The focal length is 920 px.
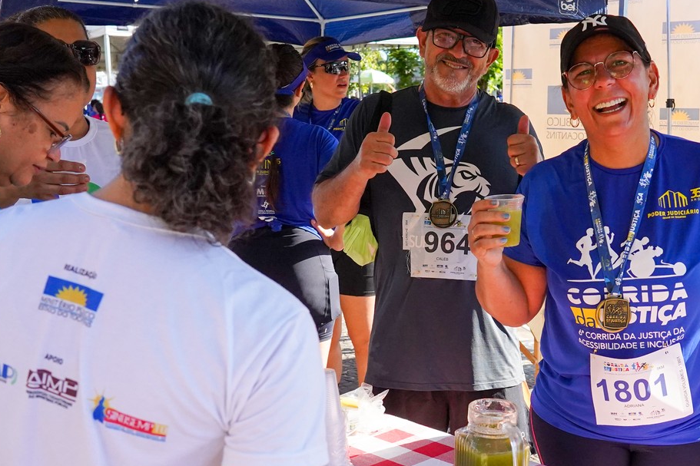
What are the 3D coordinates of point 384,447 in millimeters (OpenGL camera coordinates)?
(93, -569, -2420)

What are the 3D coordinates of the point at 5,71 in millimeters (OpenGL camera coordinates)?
(-658, 311, -1913)

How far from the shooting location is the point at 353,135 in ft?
10.5

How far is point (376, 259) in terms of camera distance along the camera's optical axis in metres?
3.33

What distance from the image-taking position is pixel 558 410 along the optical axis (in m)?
2.34

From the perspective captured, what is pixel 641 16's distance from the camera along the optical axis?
802 cm

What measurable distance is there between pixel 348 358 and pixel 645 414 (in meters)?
4.53

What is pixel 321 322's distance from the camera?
470 centimetres

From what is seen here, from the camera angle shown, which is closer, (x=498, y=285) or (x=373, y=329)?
(x=498, y=285)

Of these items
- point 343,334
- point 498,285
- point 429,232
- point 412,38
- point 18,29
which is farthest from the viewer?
point 412,38

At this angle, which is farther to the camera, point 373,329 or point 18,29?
point 373,329

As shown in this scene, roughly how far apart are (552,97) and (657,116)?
3.64 ft

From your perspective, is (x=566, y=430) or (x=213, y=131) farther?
(x=566, y=430)

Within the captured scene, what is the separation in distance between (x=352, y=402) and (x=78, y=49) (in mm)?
1610

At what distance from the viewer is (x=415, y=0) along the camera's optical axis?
5.15m

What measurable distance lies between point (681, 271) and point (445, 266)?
935mm

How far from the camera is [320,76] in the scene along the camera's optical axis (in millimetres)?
6016

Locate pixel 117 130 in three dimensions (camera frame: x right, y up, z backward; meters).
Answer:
(-0.28, 0.13, -1.20)

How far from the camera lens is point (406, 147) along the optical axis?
10.2 ft

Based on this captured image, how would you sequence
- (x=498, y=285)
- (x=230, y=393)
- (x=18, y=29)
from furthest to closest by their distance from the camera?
(x=498, y=285), (x=18, y=29), (x=230, y=393)

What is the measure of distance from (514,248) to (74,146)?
224cm

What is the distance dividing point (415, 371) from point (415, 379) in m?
0.03

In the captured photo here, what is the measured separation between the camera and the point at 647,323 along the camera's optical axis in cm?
217
